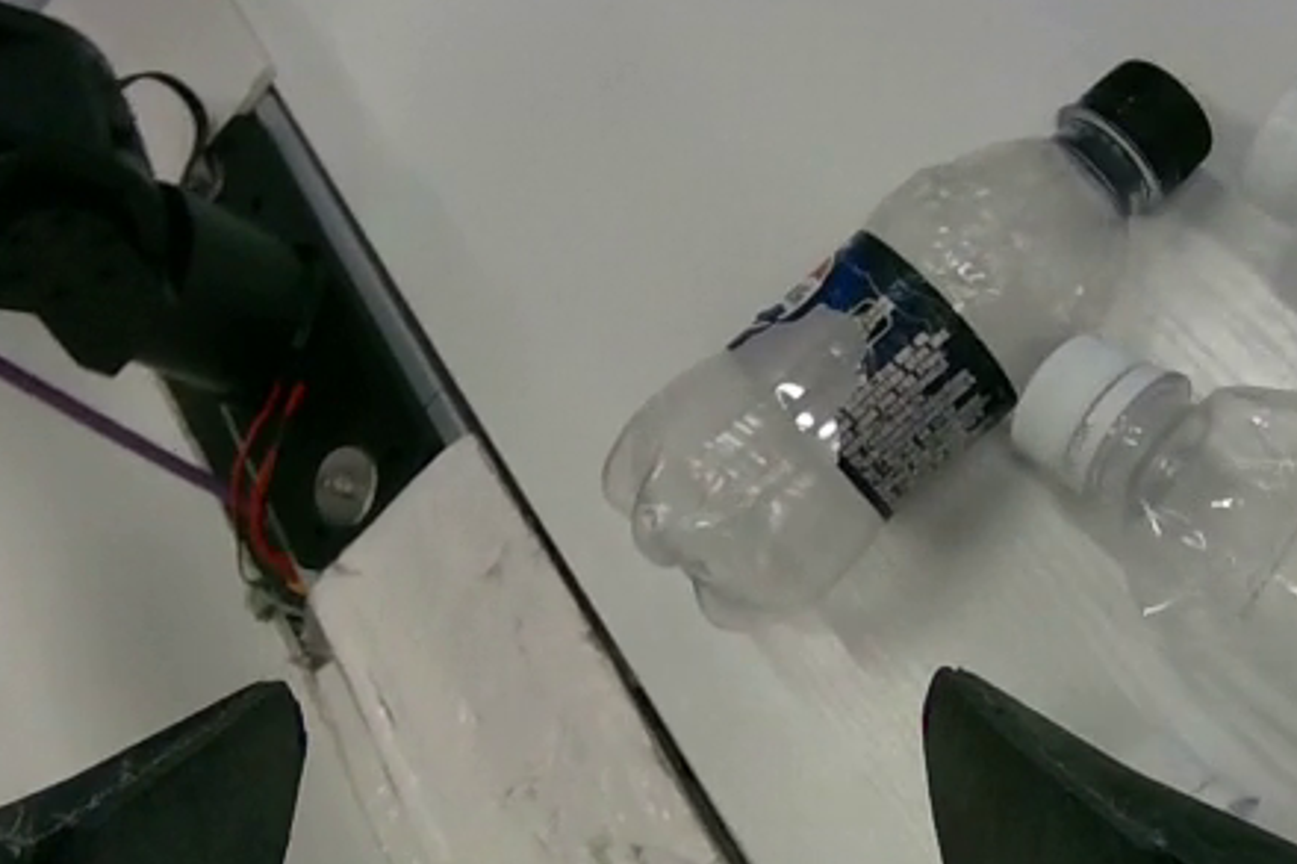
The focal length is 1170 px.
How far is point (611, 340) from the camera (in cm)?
36.4
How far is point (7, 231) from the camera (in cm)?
32.1
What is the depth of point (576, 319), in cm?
37.3
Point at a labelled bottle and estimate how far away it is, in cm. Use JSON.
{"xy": [767, 464], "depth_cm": 26.1}
